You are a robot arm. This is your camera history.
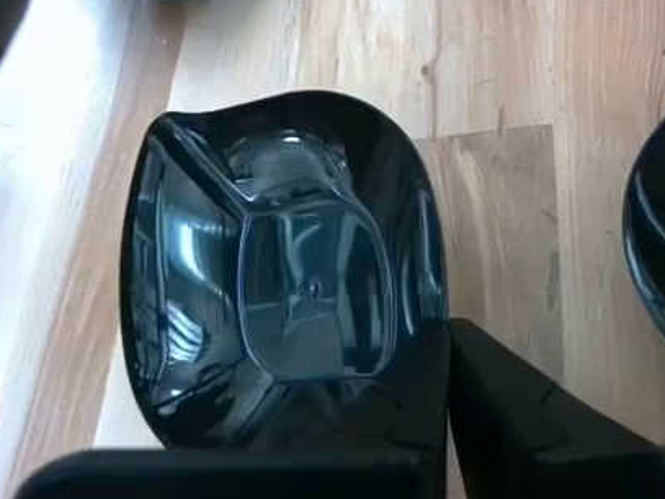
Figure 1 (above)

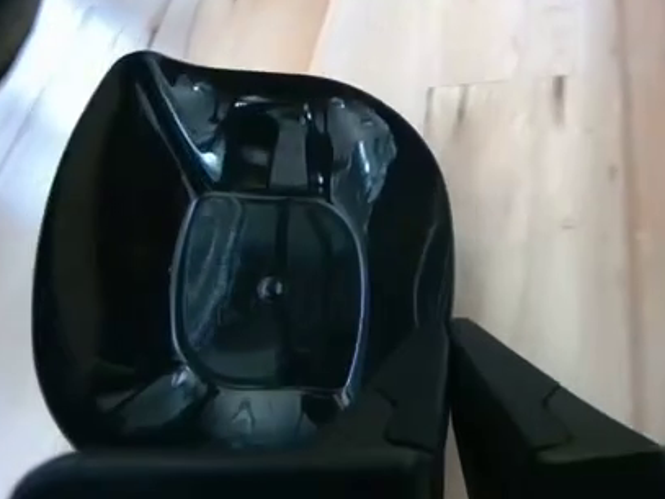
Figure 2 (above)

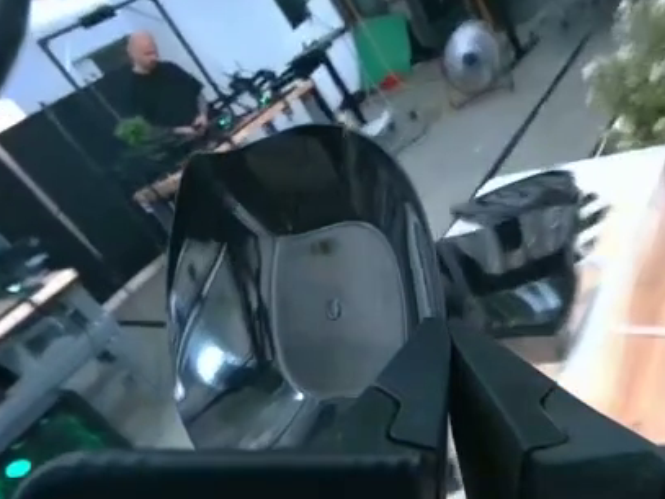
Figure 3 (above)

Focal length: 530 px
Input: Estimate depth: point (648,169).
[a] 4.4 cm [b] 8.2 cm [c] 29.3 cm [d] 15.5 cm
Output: [c]
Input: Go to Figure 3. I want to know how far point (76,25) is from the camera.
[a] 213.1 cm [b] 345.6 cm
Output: [b]
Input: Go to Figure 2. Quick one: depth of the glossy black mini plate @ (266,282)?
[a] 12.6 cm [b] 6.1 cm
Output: [a]
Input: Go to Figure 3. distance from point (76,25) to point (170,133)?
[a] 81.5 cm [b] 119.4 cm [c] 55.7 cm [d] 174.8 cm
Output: [a]
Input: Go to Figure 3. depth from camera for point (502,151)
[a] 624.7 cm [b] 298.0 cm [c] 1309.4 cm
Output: [b]
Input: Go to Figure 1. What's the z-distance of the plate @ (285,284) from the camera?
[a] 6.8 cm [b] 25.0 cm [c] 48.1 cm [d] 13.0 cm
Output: [d]
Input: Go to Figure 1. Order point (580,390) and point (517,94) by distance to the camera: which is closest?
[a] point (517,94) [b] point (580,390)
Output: [b]
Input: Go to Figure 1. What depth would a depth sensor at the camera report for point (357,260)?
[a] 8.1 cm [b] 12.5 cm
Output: [b]
